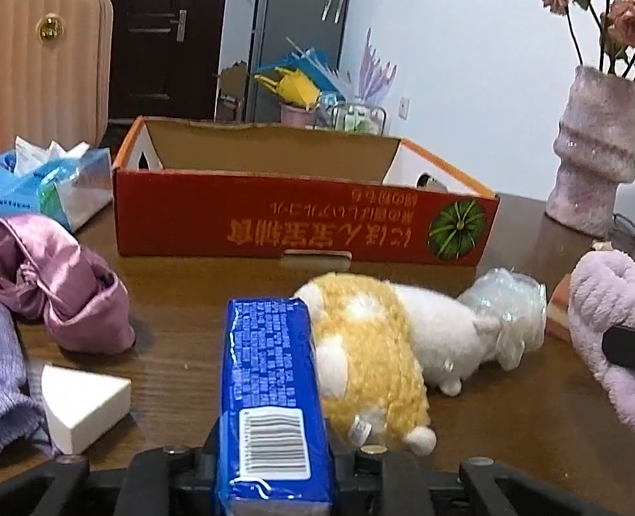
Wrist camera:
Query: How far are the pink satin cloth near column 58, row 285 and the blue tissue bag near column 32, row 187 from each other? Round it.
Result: 8 inches
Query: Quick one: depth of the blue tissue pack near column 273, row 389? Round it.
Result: 5 inches
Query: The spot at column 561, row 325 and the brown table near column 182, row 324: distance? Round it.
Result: 11 inches
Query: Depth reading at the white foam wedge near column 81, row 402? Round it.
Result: 7 inches
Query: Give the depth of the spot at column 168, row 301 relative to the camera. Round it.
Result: 12 inches
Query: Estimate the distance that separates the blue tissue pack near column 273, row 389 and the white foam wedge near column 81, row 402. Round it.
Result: 5 inches
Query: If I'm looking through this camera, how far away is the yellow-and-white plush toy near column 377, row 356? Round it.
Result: 8 inches
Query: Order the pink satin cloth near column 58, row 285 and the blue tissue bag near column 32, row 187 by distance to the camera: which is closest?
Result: The pink satin cloth
